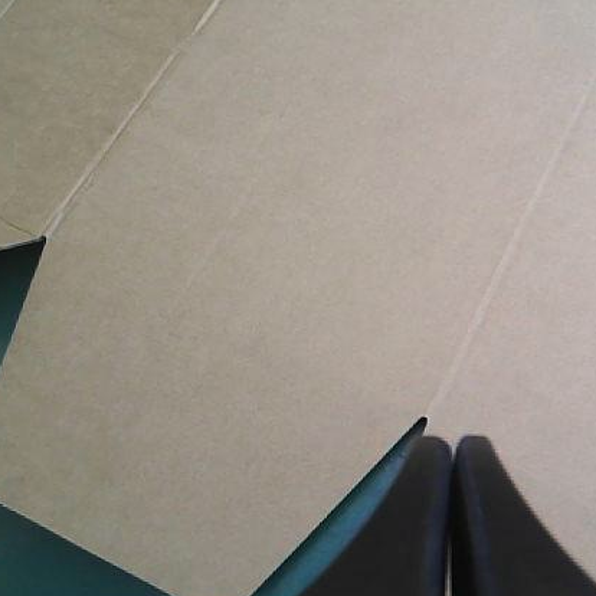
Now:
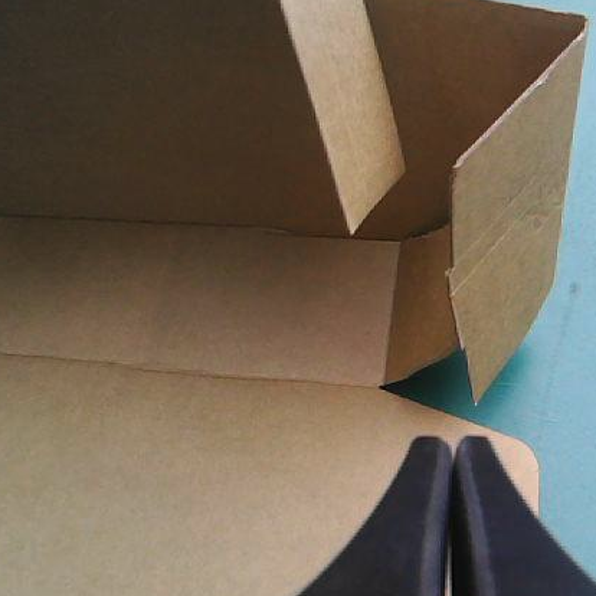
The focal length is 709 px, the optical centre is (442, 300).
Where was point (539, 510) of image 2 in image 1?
out of view
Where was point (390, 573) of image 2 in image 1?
on the gripper
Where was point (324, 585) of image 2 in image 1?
on the gripper
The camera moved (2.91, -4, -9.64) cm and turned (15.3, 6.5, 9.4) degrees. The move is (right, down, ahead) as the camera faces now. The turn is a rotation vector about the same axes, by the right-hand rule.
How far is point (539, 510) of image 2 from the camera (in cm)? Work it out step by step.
Same point in image 1: out of view, so can't triangulate
Depth ≈ 40.4 cm
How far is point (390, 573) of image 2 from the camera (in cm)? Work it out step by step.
Same point in image 1: it moves with the camera, so can't triangulate
Depth ≈ 7.8 cm
